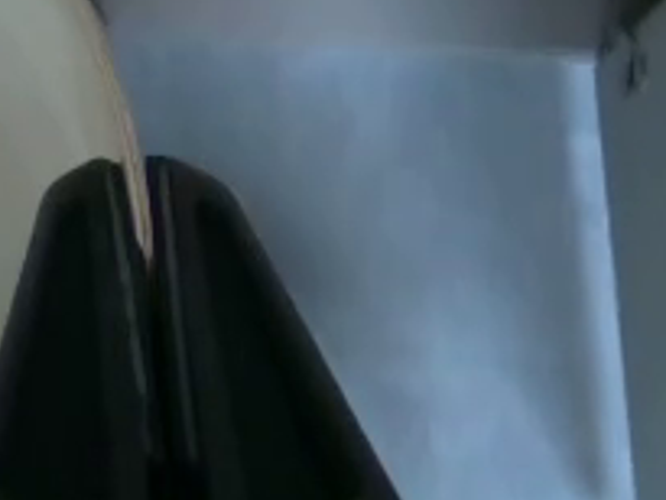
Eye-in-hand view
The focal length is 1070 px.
- Who's closer to the camera, point (488, 154) or point (34, 4)?
A. point (34, 4)
B. point (488, 154)
- A
- How far off is point (449, 196) from whoever took this picture?
A. 36 in
B. 58 in
- A
- In this picture, how far from the camera is point (475, 332)?
A. 36 in
B. 23 in
C. 57 in
- A
- Could you check if point (427, 212) is closer to the camera than 20 in?
A. No
B. Yes
- A
- Depth to point (466, 371), please.
A. 24 in
B. 36 in
- B
- the depth at point (381, 258)?
A. 13 in
B. 22 in
C. 36 in
- C
